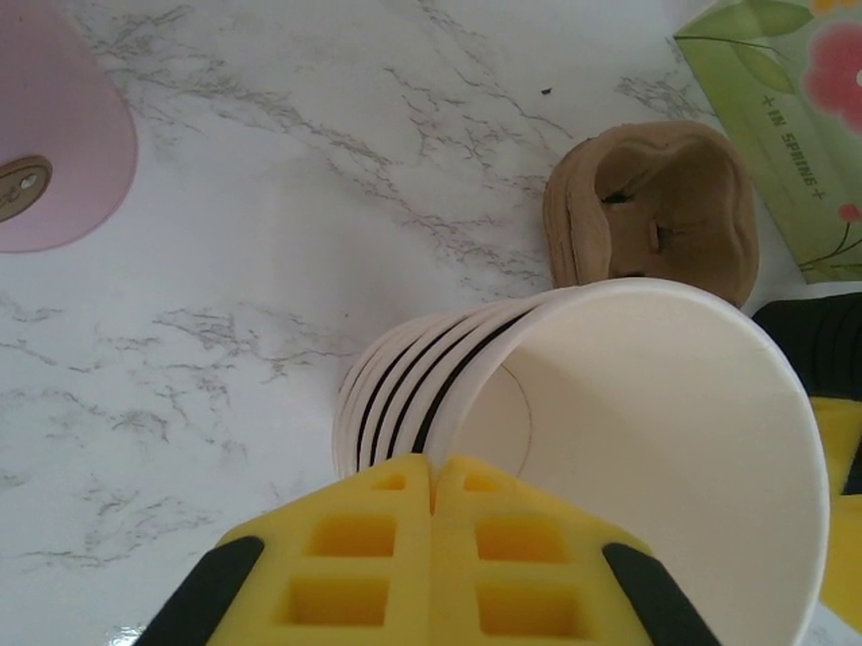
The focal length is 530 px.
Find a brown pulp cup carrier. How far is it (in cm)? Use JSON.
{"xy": [651, 201], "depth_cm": 30.2}
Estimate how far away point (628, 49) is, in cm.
34.6
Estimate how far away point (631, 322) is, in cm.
11.8
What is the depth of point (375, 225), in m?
0.29
